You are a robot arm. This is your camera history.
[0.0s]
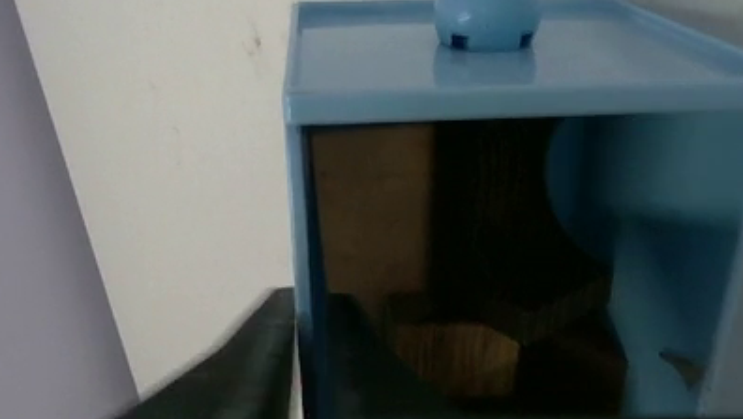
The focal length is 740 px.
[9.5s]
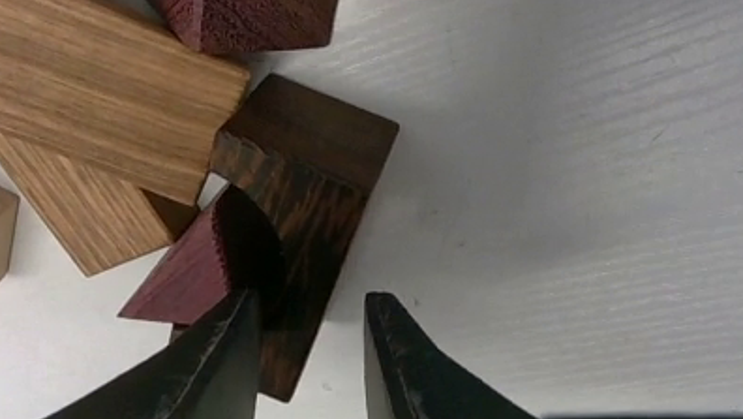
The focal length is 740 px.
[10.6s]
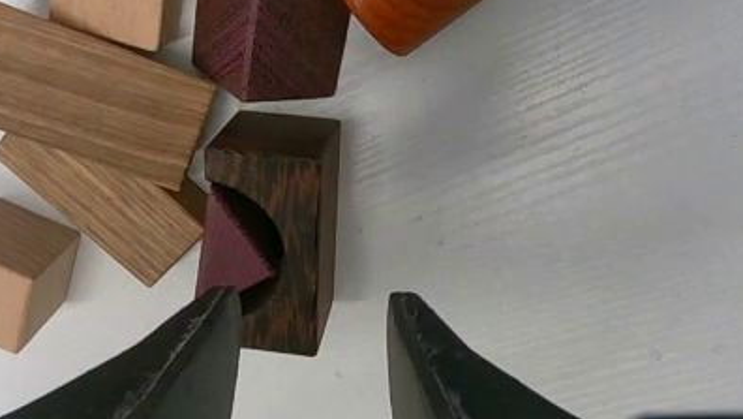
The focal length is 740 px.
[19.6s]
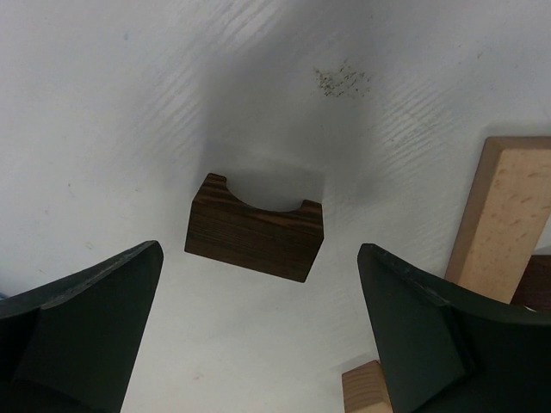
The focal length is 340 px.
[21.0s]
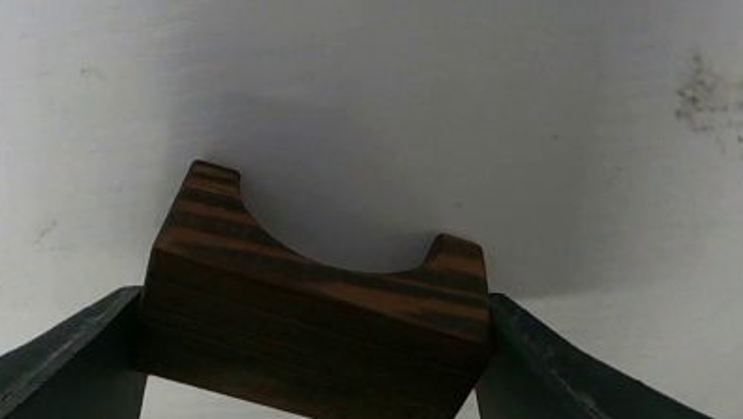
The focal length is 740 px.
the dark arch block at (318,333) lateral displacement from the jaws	0.2 cm right
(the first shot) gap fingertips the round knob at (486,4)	6.7 cm
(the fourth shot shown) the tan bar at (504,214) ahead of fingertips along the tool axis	1.3 cm
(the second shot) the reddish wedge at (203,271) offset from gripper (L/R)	2.3 cm left
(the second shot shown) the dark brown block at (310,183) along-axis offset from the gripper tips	0.9 cm
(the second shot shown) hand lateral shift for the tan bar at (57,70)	4.9 cm left
